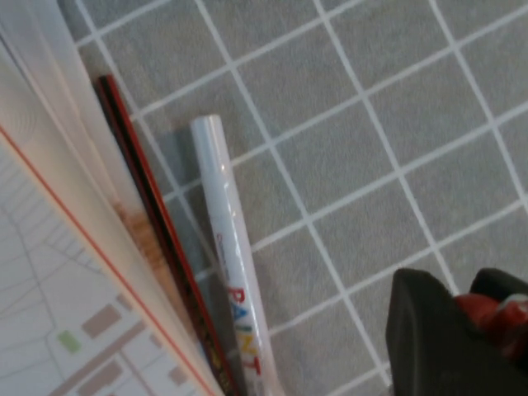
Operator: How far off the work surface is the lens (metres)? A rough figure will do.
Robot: 0.23 metres
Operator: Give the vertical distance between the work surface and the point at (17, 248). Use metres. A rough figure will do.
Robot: 0.04 metres
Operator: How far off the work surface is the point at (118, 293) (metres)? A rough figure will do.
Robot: 0.04 metres
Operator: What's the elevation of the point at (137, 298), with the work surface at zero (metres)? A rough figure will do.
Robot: 0.03 metres
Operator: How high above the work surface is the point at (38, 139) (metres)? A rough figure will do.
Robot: 0.02 metres
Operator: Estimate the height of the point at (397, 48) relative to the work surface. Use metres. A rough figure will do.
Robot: 0.00 metres
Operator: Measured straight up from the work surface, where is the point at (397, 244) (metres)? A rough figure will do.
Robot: 0.00 metres
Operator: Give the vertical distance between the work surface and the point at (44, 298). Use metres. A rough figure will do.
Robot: 0.04 metres
